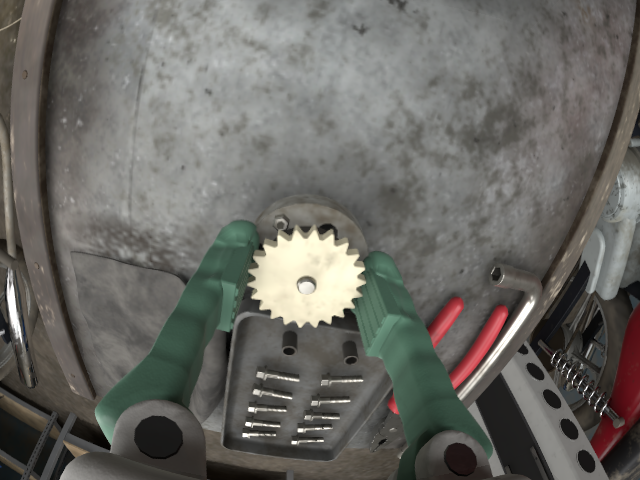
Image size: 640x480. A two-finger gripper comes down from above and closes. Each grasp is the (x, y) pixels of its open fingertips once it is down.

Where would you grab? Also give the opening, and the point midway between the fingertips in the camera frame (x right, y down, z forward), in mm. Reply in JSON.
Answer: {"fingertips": [[339, 384], [351, 361]], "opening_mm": 28, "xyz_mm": [18, 98, 214]}

